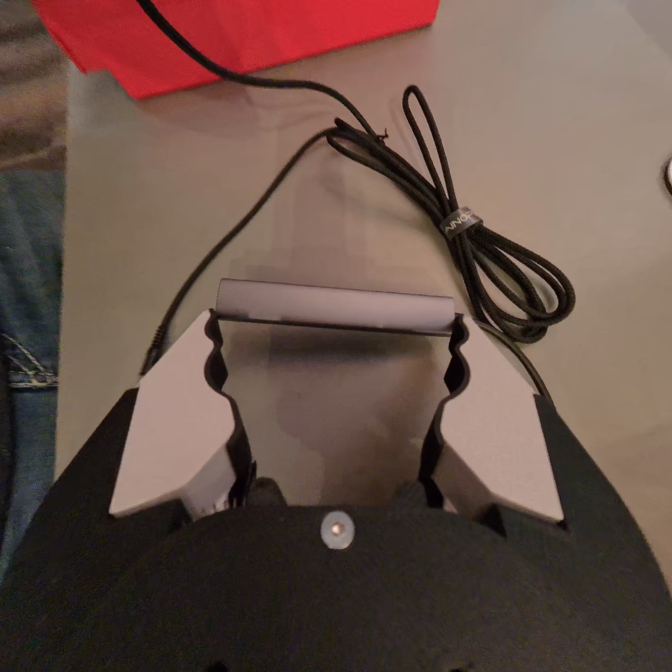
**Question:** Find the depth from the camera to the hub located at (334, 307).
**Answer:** Depth: 14.2 centimetres.

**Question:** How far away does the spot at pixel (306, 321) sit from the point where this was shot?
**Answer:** 14.0 centimetres.

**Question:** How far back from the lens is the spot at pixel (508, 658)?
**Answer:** Around 3.7 centimetres.

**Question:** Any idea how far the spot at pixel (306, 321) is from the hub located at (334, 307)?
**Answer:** 1.6 centimetres or so.

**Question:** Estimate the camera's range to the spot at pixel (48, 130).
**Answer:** It's about 128.2 centimetres away.

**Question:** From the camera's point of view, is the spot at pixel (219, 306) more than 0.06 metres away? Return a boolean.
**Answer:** true

